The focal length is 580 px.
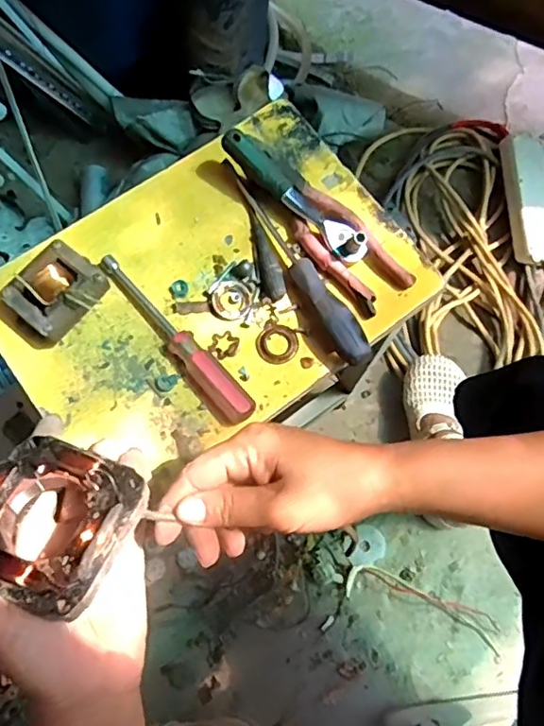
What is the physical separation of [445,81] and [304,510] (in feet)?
3.576

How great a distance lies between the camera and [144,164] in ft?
3.007

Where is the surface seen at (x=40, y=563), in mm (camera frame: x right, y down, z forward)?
(-114, 99, 285)

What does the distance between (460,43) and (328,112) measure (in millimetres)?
405

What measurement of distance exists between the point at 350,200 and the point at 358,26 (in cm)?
90.1

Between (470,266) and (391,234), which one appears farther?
(470,266)

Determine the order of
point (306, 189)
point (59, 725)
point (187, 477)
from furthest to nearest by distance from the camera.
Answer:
point (306, 189)
point (187, 477)
point (59, 725)

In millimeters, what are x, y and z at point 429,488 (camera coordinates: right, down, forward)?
(90, 71, 329)

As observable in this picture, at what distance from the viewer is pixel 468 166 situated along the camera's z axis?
1008mm

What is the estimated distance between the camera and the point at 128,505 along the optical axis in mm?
303

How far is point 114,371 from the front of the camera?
1.509ft

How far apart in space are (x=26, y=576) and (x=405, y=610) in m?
0.662

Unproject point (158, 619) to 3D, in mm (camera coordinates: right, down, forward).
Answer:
(-160, 360, 810)

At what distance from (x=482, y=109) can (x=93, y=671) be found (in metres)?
1.166

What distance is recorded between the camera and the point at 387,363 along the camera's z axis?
918 mm

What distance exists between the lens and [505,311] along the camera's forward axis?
3.052ft

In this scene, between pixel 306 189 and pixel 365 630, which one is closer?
pixel 306 189

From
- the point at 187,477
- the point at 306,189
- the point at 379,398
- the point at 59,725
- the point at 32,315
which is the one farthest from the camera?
the point at 379,398

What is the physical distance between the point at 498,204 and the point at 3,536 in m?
0.930

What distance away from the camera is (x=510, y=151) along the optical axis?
97.8cm

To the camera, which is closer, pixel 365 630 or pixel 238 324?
pixel 238 324

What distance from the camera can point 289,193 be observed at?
1.617 feet

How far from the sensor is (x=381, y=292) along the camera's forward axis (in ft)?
1.574
